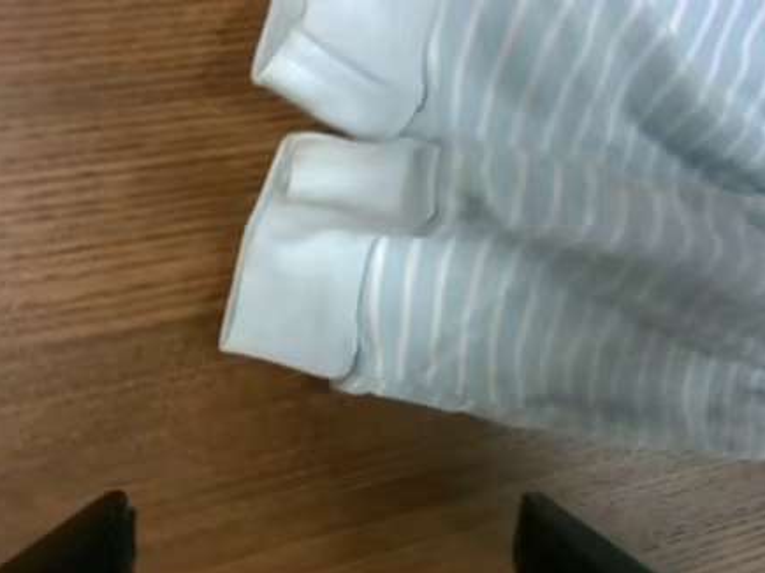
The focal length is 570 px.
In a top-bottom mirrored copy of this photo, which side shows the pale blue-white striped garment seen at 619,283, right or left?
right
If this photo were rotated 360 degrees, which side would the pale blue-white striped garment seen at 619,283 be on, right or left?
right
